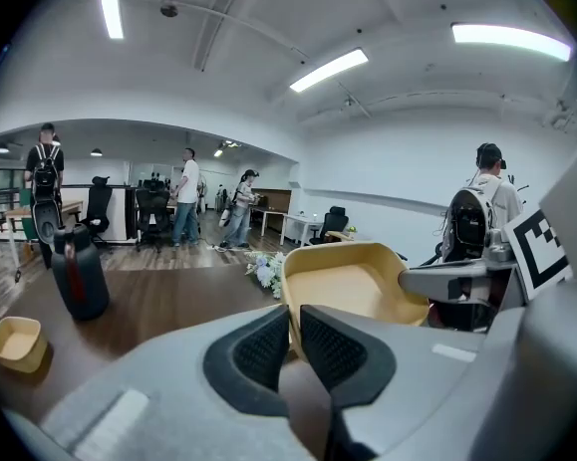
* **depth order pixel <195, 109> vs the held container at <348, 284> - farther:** pixel <195, 109>
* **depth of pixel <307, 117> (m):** 3.1
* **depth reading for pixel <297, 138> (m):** 3.4
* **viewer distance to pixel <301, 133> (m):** 3.4
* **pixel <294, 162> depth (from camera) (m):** 3.8
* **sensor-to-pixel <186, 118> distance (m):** 2.0
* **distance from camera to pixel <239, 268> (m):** 0.6
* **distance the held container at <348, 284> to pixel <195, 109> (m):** 3.4
